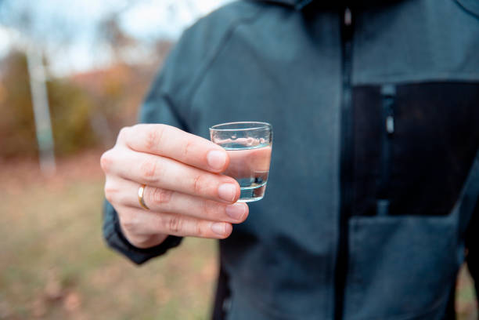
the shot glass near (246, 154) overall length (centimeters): 6.3
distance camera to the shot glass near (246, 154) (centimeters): 31.7
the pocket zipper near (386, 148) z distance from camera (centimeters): 41.9
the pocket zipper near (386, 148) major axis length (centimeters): 13.4
